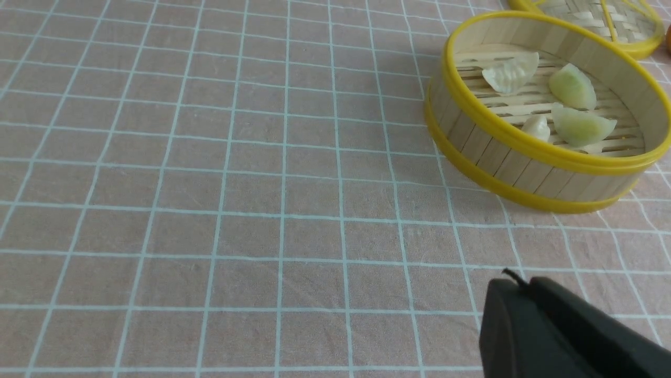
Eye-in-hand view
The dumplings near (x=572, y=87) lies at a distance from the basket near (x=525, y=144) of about 13.3 cm.
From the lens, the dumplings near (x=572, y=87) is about 46.0 cm away.
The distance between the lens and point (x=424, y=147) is 44.2 cm.
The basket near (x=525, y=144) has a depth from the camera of 37.4 cm.
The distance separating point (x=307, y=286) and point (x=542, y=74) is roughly 34.5 cm.
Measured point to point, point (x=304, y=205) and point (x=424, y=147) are 13.5 cm apart.
